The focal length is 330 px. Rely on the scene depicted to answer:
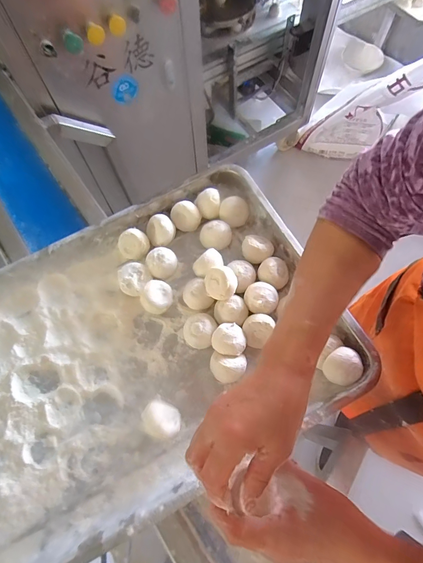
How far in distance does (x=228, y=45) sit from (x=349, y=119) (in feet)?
1.68

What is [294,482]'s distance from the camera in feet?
0.92

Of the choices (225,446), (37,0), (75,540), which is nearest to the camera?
(225,446)

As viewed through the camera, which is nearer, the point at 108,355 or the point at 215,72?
the point at 108,355

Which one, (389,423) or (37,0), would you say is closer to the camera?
(389,423)

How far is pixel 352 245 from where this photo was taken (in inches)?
11.94

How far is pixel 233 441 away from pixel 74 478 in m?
0.27

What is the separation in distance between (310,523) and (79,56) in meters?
0.91

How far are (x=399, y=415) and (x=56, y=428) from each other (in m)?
0.44

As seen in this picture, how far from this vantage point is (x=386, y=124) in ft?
4.37

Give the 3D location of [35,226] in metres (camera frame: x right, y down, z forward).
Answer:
(-0.301, -0.094, 0.572)

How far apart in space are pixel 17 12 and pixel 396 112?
124.8 centimetres

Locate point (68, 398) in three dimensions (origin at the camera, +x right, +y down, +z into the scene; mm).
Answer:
(-191, 157, 443)

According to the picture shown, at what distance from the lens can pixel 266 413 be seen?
0.26 meters

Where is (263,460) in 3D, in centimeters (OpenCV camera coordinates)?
(4.1, 14.4, 26.4)

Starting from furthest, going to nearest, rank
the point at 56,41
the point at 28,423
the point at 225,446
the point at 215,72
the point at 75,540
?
the point at 215,72
the point at 56,41
the point at 28,423
the point at 75,540
the point at 225,446

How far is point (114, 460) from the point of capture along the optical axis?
41.1cm

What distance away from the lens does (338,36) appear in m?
1.35

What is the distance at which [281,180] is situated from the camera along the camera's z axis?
141.6cm

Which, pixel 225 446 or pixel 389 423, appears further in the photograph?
pixel 389 423

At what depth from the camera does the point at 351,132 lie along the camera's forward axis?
1298 millimetres

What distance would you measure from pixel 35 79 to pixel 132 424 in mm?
780

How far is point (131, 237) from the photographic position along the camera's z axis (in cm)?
48.9
